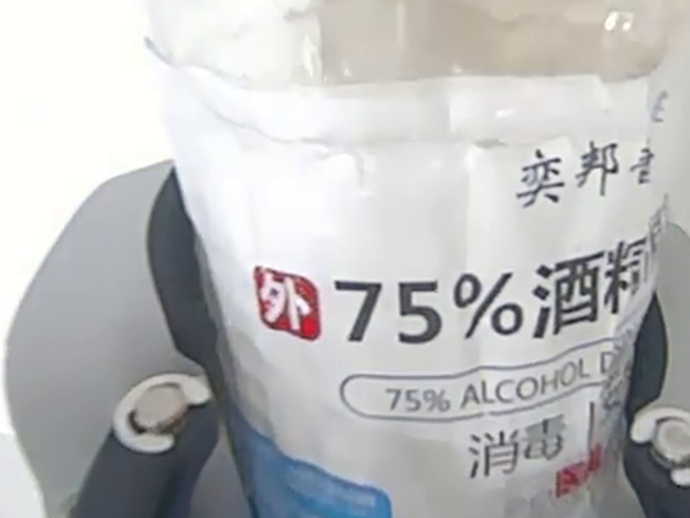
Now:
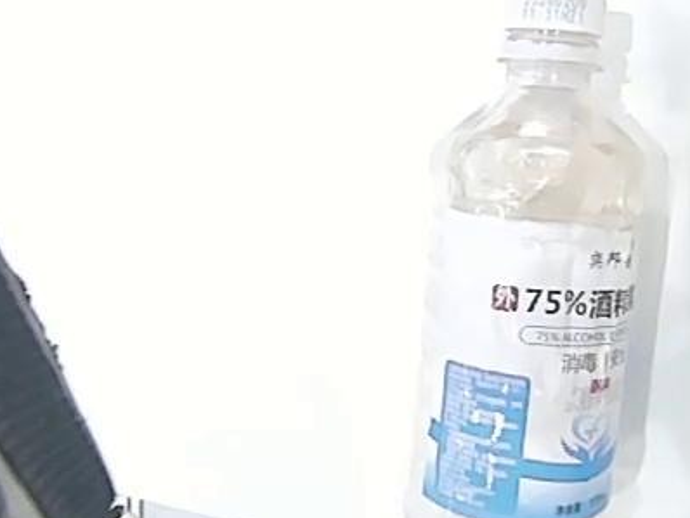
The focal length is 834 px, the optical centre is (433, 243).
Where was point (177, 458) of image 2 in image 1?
hidden
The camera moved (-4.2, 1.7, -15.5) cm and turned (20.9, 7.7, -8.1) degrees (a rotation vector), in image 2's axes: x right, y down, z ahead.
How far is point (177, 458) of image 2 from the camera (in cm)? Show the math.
Match in image 1: hidden, so can't triangulate
Depth by eye ≈ 35.1 cm
